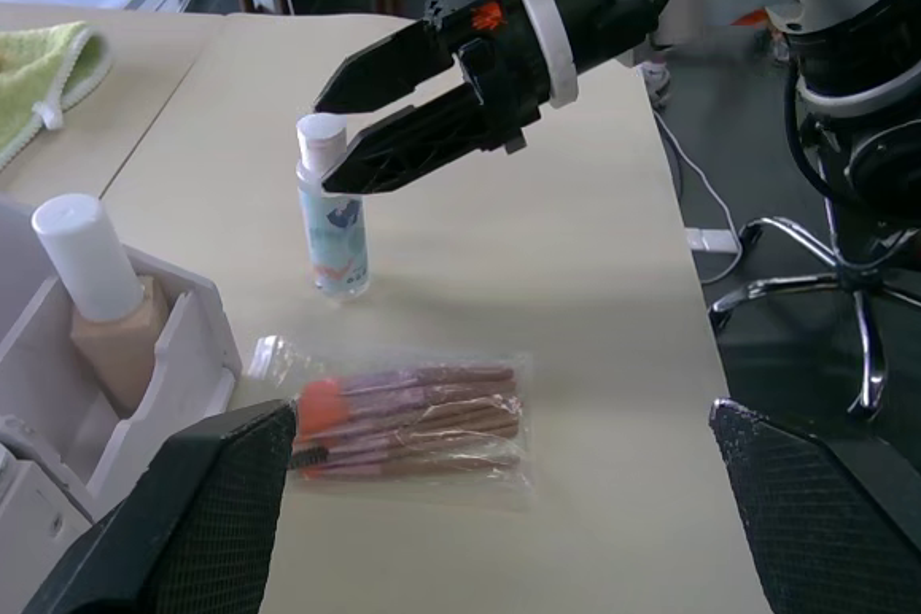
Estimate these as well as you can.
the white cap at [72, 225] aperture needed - 2.3 cm
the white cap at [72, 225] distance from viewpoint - 21.1 cm
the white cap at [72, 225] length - 4.9 cm
